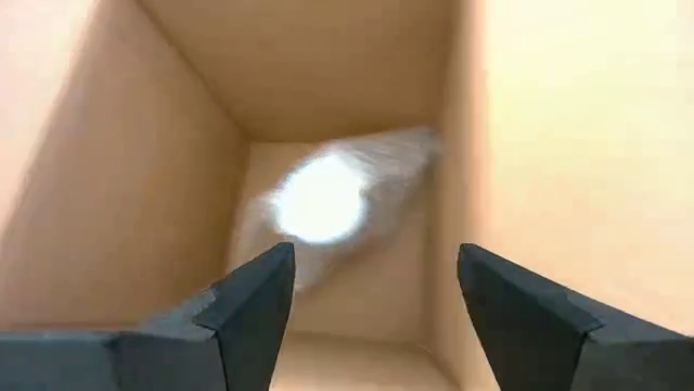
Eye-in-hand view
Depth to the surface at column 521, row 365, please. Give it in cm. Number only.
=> 7.4
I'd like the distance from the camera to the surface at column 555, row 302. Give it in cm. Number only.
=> 6.7
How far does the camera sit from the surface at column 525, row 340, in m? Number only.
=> 0.073
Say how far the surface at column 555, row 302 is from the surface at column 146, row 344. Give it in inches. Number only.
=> 2.7
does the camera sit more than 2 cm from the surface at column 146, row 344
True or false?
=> True
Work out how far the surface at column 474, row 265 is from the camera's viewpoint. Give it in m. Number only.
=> 0.094
